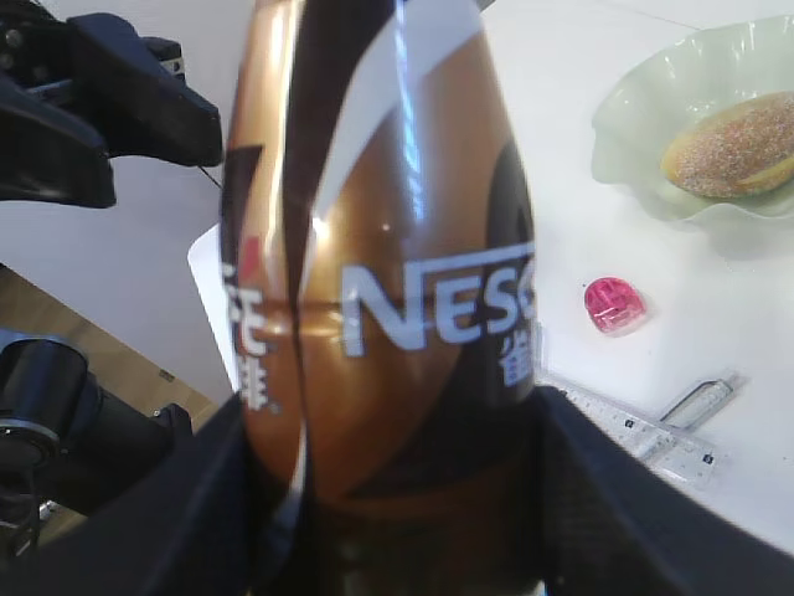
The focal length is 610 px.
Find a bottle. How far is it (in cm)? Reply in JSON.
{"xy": [379, 247], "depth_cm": 8.4}
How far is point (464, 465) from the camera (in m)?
0.092
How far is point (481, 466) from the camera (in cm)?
9.3
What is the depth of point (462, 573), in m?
0.094
